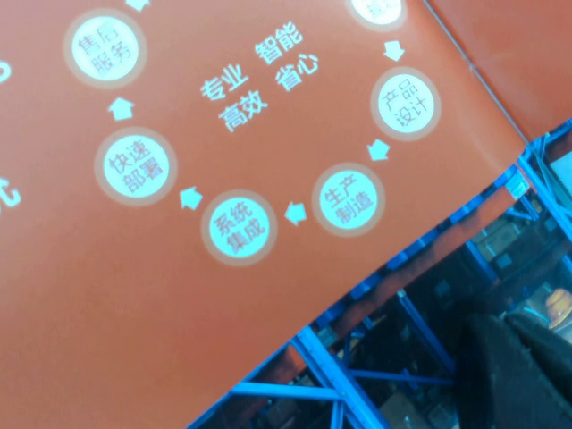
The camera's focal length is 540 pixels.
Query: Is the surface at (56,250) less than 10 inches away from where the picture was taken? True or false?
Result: True.
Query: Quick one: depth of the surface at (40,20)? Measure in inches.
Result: ~4.7 inches.
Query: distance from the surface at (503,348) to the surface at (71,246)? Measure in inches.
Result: ~3.5 inches.
